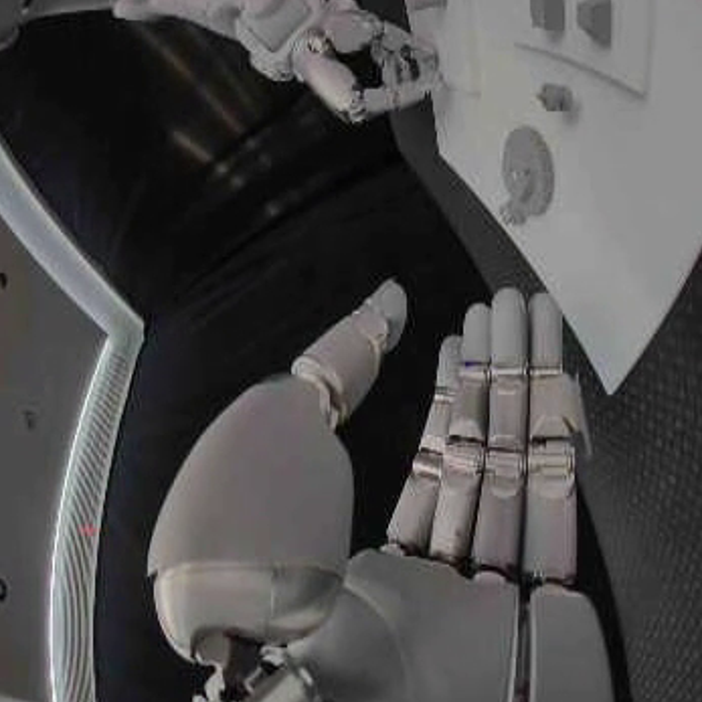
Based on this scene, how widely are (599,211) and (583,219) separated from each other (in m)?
0.02

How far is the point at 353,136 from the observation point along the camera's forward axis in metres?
1.18

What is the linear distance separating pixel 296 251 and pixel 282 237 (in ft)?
0.54

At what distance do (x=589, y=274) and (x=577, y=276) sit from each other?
0.01m

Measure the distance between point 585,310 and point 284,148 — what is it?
1328 millimetres

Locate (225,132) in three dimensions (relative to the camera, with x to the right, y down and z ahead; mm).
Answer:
(-559, -785, 1041)

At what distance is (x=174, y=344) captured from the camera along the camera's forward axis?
1.37m

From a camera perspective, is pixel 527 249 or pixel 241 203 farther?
pixel 241 203

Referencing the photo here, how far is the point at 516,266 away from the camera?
0.881 ft

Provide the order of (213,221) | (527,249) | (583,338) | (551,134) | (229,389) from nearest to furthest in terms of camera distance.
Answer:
(551,134) < (583,338) < (527,249) < (229,389) < (213,221)

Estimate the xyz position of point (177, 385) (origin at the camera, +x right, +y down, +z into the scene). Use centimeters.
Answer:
(-86.4, 11.4, 122.2)

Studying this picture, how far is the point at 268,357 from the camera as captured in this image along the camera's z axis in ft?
3.46

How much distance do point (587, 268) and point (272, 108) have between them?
127.3cm

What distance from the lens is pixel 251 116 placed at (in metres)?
1.02

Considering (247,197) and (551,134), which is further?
(247,197)

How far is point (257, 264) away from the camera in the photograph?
137.4 centimetres

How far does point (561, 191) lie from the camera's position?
6.19 inches

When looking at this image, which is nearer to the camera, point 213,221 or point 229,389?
point 229,389

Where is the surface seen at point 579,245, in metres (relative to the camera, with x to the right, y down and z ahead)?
(0.166, -0.068, 0.157)

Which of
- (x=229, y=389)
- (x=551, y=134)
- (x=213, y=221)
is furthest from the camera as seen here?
(x=213, y=221)

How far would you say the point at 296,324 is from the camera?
1.08m

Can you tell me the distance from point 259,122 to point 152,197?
62.3 cm

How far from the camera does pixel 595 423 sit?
7.30 inches
